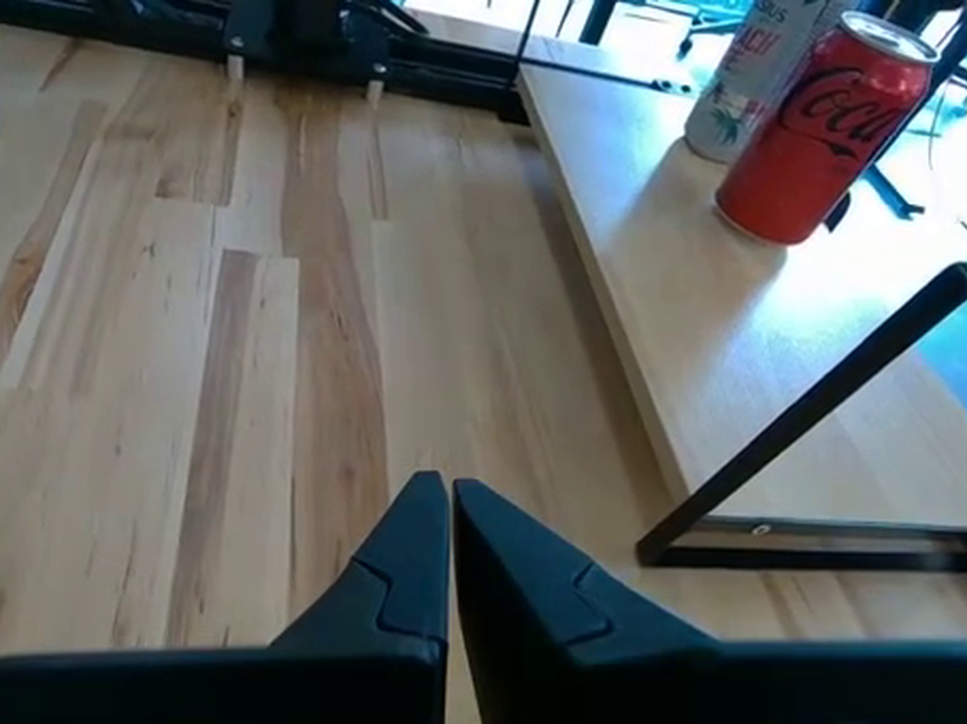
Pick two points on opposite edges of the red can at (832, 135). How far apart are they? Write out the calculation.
Real size ~ 6.3 cm
Edge pixels: (784, 97), (868, 164)
Apparent size = sqrt((868 - 784)**2 + (164 - 97)**2) = 107 px
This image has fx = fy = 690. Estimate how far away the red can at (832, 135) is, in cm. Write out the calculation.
Distance = focal length * real size / apparent size = 690 * 6.3 / 107 = 40.6 cm
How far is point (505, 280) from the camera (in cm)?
43.4
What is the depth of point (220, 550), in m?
0.277
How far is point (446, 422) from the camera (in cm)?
34.7
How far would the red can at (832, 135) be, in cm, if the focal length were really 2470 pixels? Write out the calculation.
Distance = focal length * real size / apparent size = 2470 * 6.3 / 107 = 145.4 cm
